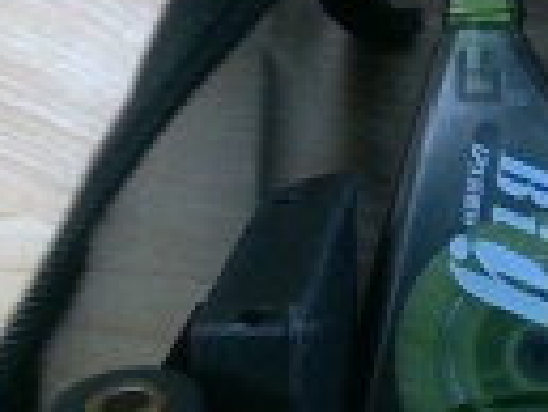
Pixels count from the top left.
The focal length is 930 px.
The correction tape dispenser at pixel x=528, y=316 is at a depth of 3 in.
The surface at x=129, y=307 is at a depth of 7 in.
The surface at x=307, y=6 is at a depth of 7 in.
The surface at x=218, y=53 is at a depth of 4 in.
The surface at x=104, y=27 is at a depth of 8 in.
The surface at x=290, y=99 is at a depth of 7 in.
